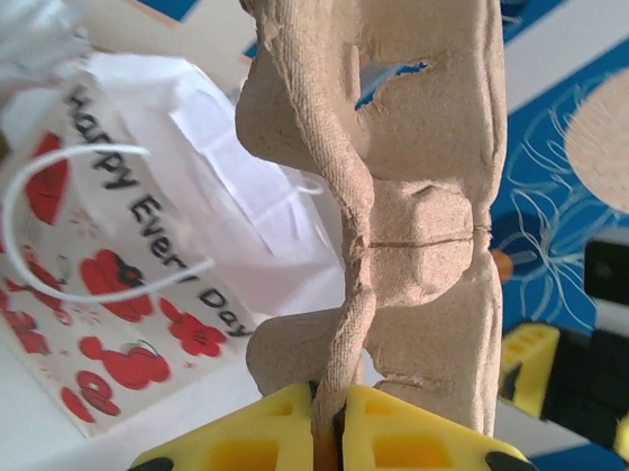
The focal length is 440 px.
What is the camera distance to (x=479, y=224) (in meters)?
0.119

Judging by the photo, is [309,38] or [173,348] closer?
[309,38]

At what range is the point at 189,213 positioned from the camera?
0.386 meters

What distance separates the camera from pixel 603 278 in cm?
26.4

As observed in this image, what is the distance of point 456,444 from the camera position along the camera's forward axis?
0.214ft

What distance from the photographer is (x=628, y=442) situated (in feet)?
0.609

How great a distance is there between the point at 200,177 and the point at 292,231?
0.091 meters

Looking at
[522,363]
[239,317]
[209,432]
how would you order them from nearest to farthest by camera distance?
[209,432], [522,363], [239,317]

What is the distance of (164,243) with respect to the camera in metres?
0.262

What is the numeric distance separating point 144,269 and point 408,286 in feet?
0.712

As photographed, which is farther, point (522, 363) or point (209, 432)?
point (522, 363)

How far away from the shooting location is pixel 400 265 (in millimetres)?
95

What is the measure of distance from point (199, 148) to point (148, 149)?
0.132 ft

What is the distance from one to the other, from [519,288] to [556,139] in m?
0.259

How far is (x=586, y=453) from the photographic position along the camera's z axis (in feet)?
2.239

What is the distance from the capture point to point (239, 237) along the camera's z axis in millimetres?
382

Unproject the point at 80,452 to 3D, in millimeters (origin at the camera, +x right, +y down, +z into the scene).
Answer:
(-209, 194, 390)

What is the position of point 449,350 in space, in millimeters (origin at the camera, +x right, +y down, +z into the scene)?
(41, 35, 131)

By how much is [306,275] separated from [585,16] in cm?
67.3

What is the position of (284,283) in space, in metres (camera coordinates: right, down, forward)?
(-0.024, 0.039, 0.364)

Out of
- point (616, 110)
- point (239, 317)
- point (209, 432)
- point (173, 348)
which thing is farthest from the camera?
point (616, 110)

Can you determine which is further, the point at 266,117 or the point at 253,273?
the point at 253,273

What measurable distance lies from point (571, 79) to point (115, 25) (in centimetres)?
70.2
